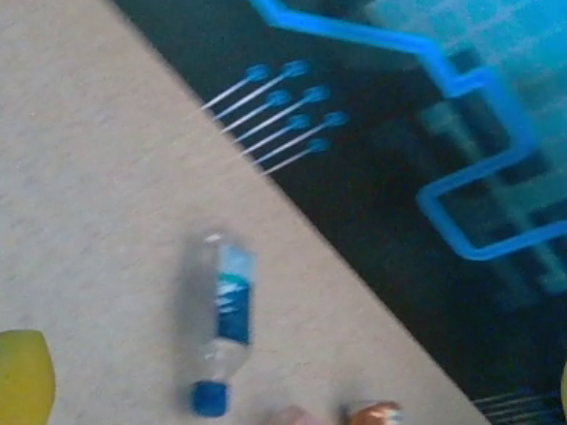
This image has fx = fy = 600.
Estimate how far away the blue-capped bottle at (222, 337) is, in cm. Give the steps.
True size: about 15.6 cm
Edge pixels: (218, 415), (229, 234)
Apparent size = sqrt((229 - 218)^2 + (415 - 234)^2) = 181 px
Depth = focal length * true size / apparent size = 600 * 15.6 / 181 = 51.7 cm
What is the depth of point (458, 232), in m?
0.715
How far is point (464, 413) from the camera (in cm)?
87.2
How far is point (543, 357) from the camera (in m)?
0.807
